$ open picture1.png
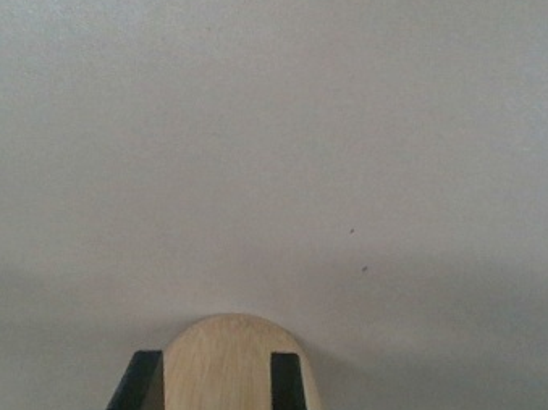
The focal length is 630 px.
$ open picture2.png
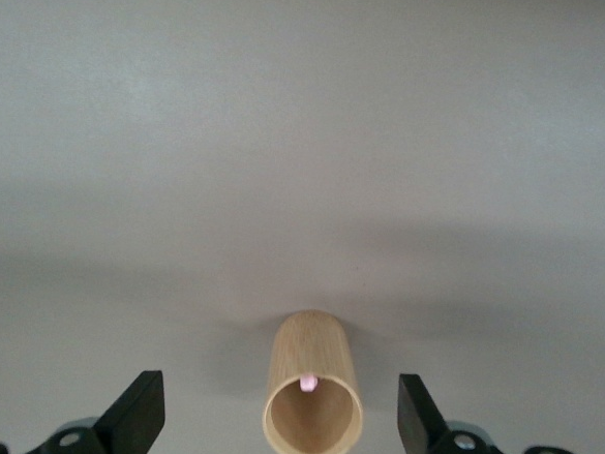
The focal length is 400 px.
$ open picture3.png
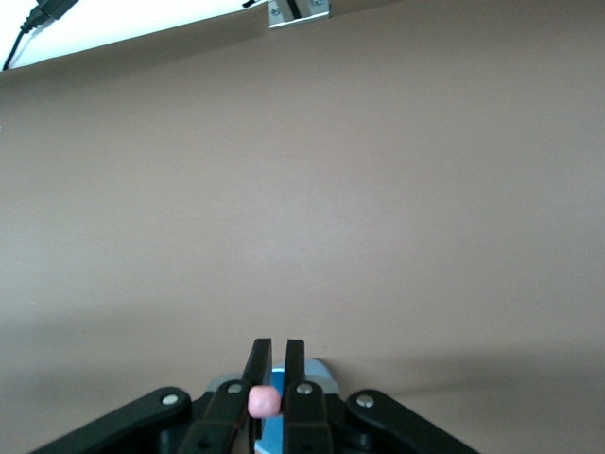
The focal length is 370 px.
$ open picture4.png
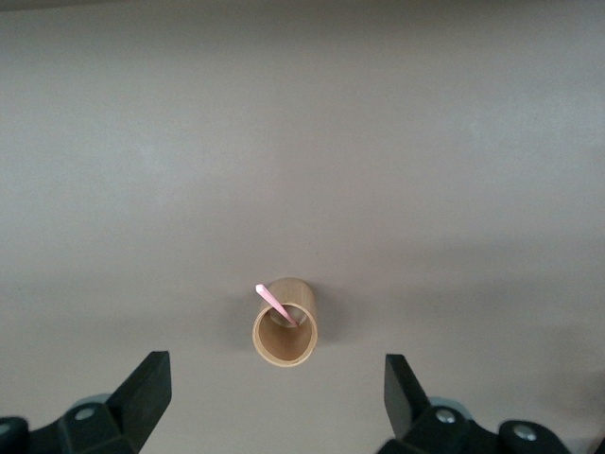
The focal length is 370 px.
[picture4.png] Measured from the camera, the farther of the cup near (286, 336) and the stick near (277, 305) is the cup.
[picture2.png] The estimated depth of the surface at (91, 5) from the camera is 14.8 in.
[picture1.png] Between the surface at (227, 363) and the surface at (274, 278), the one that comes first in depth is the surface at (227, 363).
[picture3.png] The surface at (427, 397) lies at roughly 15.3 in from the camera.
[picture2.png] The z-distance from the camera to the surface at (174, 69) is 15.1 in.
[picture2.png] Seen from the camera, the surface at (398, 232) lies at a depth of 16.0 in.
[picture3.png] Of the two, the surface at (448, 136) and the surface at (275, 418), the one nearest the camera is the surface at (275, 418).
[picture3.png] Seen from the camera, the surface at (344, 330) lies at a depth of 16.4 in.
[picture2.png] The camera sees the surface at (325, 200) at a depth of 15.8 in.
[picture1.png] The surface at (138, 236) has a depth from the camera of 11.9 in.
